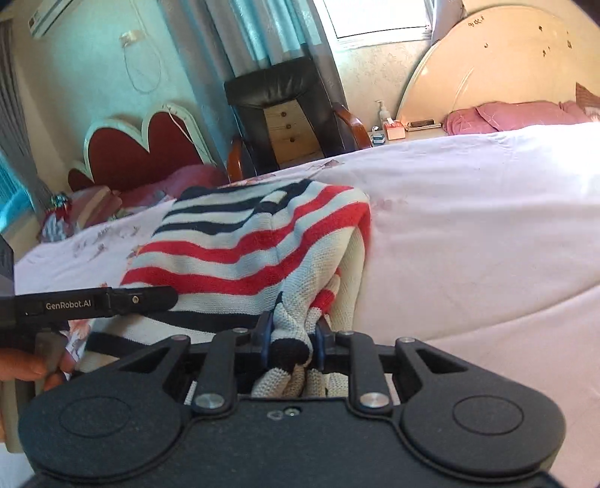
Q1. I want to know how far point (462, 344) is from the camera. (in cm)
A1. 13.6 cm

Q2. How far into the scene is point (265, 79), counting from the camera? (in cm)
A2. 110.5 cm

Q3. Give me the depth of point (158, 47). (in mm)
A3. 1162 mm

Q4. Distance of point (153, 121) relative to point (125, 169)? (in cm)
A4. 45.0 cm

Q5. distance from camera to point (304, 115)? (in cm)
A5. 117.0 cm

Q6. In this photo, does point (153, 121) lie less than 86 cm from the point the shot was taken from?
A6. no

